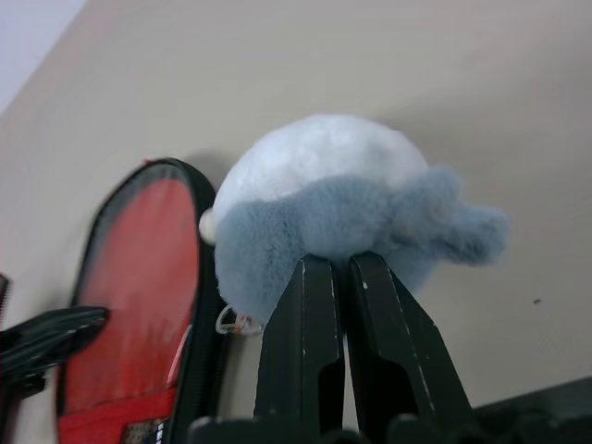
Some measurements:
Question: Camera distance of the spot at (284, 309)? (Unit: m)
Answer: 0.071

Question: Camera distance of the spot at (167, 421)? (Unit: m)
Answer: 0.168

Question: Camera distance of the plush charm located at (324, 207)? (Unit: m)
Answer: 0.091

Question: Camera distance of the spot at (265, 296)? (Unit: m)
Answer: 0.100

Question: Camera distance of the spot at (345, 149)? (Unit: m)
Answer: 0.101

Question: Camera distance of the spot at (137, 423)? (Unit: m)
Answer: 0.186

